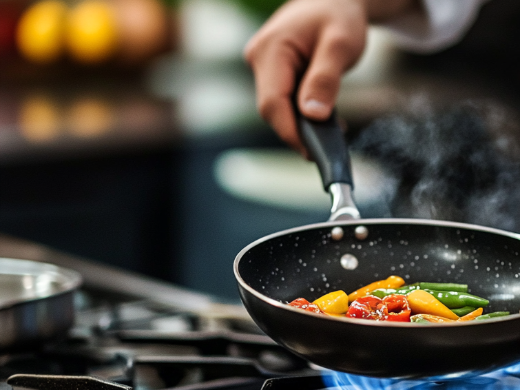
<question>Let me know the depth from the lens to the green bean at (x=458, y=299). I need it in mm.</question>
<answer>1252 mm</answer>
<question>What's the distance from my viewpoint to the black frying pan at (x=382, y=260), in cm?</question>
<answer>132.4 cm</answer>
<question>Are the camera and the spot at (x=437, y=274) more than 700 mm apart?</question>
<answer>Yes</answer>
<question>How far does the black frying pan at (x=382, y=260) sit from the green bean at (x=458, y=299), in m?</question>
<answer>0.100 m</answer>
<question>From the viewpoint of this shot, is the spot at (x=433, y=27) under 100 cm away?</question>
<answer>No</answer>
